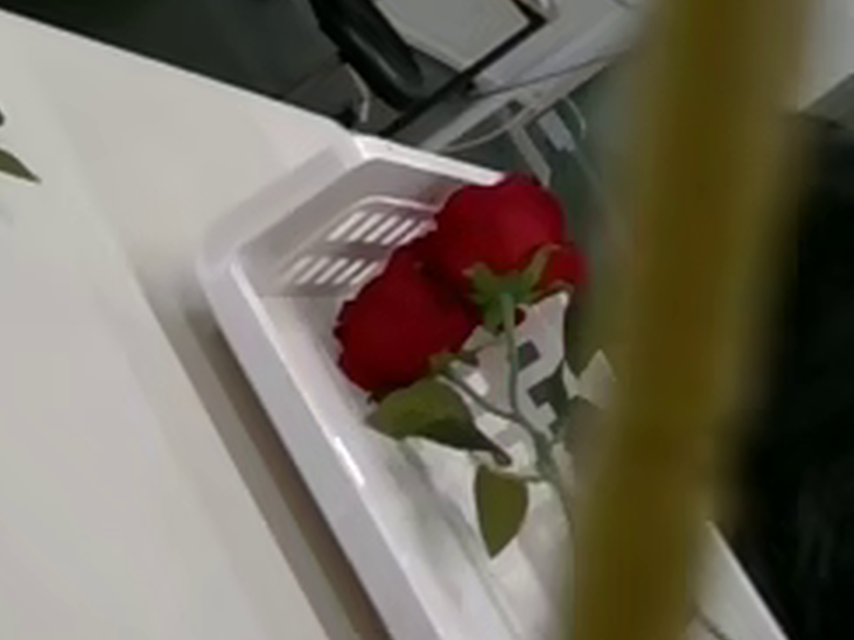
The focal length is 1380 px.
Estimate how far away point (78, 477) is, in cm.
52.8
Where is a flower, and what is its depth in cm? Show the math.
Location: (400, 320)
Endpoints: (342, 357), (447, 287)
Span in the image = √((447 - 342)² + (357 - 287)²) = 126 px
True span ≈ 7.0 cm
Distance = focal length × true span / span in the image = 1380 × 7.0 / 126 = 76.7 cm
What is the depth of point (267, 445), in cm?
67.2
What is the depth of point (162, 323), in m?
0.662
